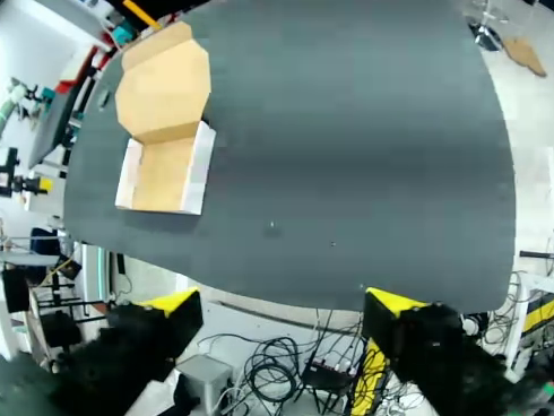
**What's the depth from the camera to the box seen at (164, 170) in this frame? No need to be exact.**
Its depth is about 16 inches.

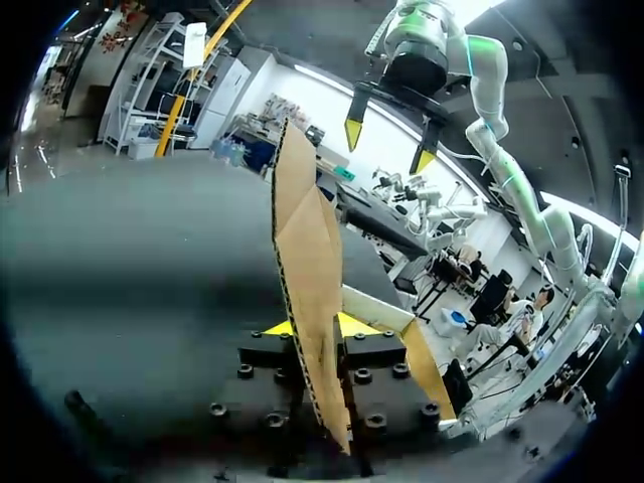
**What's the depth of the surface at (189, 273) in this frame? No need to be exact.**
Its depth is about 8 inches.

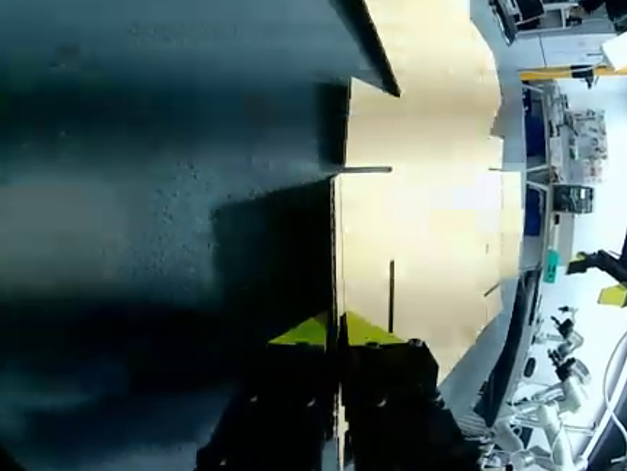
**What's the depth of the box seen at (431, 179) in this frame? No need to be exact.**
Its depth is about 7 inches.

